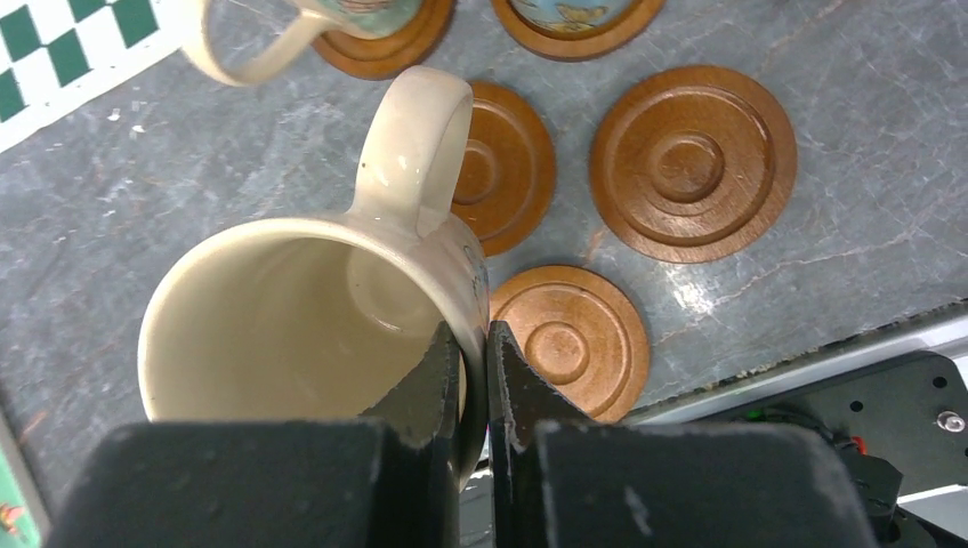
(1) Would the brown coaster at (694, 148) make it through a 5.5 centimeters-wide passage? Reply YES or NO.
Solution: NO
